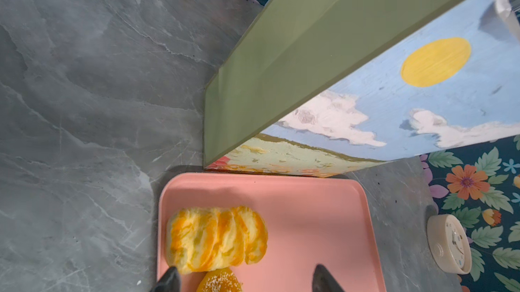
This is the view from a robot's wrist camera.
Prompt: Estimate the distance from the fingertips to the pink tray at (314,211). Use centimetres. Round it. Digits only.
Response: 31

